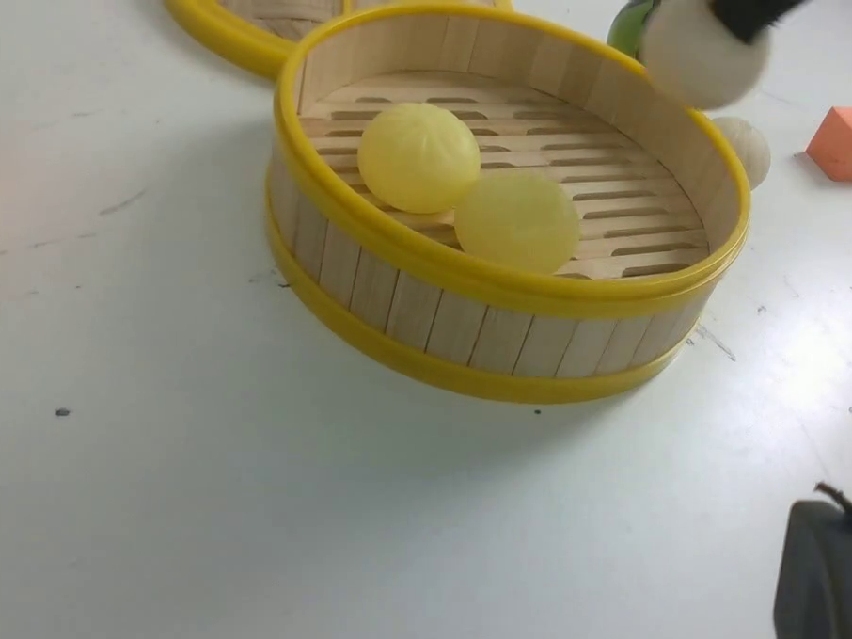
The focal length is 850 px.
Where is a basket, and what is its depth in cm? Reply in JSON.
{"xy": [438, 254], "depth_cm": 31.2}
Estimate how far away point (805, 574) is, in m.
0.11
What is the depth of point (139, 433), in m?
0.30
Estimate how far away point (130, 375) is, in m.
0.32
